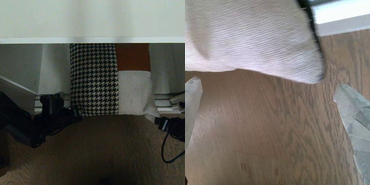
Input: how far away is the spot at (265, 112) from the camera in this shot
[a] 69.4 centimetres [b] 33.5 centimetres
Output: b
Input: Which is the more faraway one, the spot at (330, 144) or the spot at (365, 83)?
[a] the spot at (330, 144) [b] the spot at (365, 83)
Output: a
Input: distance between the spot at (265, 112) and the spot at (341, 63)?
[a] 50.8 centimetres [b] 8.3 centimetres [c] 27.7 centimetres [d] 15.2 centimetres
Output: d
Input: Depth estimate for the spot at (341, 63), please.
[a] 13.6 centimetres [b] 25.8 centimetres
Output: b
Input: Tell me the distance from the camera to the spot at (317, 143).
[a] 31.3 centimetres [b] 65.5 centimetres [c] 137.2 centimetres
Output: a
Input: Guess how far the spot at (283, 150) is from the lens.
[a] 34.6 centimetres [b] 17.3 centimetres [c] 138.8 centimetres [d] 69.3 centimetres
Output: a
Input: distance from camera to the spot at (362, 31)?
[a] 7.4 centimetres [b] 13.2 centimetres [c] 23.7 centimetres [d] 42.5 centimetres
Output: c
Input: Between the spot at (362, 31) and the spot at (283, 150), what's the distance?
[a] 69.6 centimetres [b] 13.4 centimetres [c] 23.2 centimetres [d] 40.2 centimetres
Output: c
